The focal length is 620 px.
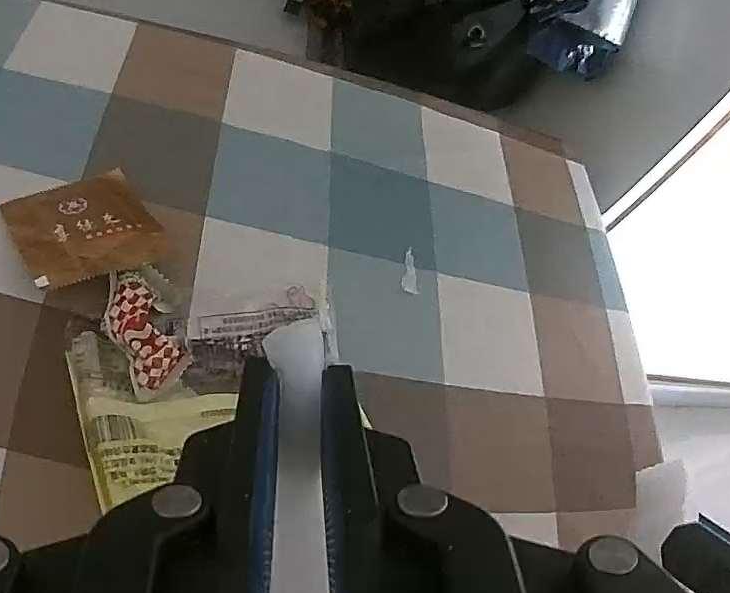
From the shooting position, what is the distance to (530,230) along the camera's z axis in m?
0.376

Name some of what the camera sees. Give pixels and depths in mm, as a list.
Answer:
- white foam tube [293,541]: 118 mm

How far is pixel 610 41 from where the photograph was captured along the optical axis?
425 millimetres

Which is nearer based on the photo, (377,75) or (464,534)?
(464,534)

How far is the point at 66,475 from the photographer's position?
0.663ft

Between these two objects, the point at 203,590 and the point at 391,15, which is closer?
the point at 203,590

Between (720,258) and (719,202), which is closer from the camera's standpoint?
(719,202)

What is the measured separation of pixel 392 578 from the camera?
0.073 meters

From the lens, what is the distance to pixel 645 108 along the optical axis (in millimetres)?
433

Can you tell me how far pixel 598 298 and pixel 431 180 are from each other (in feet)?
0.431

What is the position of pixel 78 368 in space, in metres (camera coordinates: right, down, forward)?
(-0.107, 0.029, 0.215)

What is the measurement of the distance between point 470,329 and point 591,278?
0.371ft

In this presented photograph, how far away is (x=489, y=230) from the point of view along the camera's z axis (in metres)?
0.361

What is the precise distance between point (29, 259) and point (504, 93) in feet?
1.547

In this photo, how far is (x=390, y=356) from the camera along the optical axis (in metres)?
0.290

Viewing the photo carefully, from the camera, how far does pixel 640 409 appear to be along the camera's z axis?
34.3cm

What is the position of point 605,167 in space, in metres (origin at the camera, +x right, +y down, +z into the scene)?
(0.199, -0.101, 0.471)

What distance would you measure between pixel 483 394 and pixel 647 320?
1.472 ft
